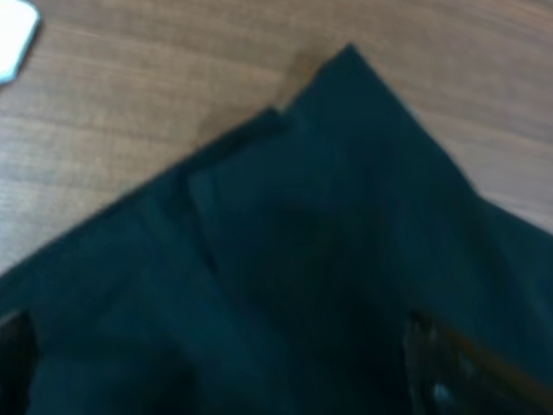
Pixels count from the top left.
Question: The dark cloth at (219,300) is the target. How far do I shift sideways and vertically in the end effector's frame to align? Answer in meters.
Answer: It's 0.001 m left and 0.055 m down.

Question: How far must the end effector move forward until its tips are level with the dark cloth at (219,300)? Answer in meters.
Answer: 0.072 m from the fingertips.

